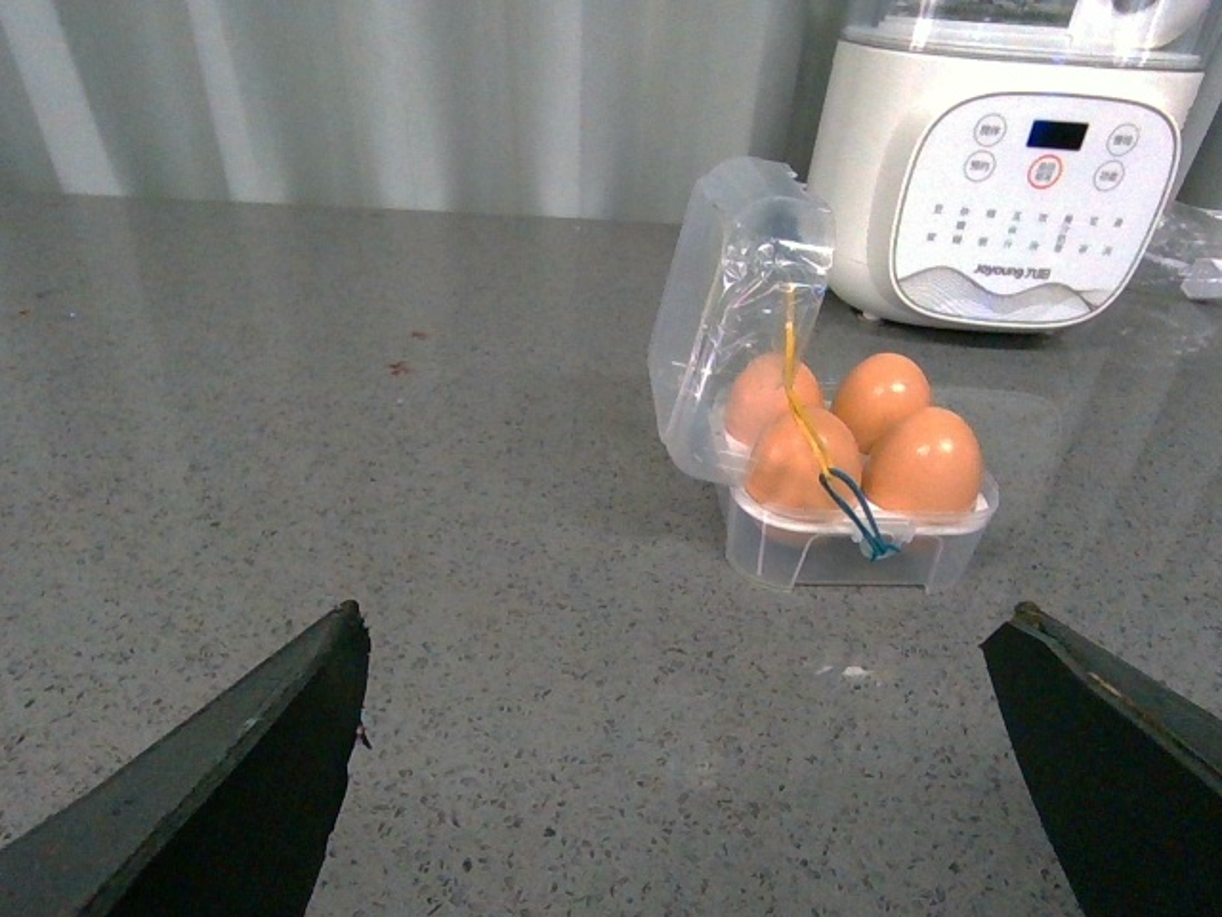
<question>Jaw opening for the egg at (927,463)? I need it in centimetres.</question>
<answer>3.9 centimetres wide.</answer>
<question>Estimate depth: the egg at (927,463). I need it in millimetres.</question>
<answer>The depth is 265 millimetres.</answer>
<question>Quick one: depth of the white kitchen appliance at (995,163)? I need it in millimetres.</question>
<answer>Approximately 424 millimetres.</answer>
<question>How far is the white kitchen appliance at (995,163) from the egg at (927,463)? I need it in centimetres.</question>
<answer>About 25.5 centimetres.</answer>
